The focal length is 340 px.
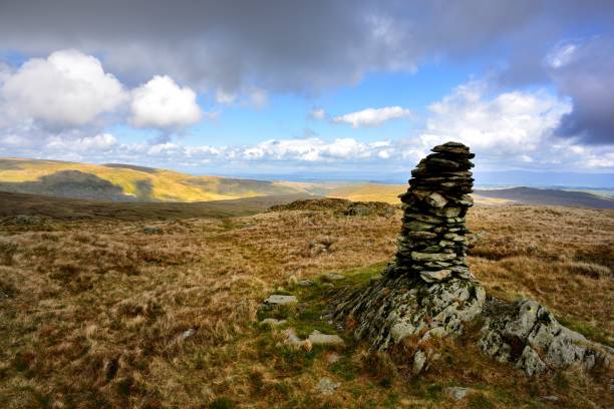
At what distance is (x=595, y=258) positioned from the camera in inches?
993

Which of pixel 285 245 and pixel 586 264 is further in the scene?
pixel 285 245

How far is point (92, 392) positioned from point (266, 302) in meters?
8.93

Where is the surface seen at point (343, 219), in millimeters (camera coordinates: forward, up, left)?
(63188, -2734, -6883)

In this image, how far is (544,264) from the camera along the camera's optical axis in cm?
2339

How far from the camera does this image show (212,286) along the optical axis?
917 inches

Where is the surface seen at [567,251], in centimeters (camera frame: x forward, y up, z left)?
(2700, -375, -2091)

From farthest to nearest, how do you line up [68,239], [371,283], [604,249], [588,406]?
1. [68,239]
2. [604,249]
3. [371,283]
4. [588,406]

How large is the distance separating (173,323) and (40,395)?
574cm

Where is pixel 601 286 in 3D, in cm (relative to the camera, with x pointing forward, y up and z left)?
(1923, -468, -1685)

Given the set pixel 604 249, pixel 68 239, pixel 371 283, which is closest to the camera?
pixel 371 283

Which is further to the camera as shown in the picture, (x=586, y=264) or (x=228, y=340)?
(x=586, y=264)

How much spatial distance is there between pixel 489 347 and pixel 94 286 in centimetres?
2390

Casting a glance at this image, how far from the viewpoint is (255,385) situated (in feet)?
39.0

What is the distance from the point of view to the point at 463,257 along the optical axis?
15.4m

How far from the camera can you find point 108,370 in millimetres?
13336

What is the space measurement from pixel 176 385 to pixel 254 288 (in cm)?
1082

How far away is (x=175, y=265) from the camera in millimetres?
30266

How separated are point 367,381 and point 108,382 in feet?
31.5

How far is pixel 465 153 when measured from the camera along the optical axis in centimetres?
1473

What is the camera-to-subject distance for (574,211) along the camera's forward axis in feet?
261

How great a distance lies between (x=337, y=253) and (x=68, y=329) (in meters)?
21.9

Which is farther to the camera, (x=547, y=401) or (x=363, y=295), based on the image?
(x=363, y=295)
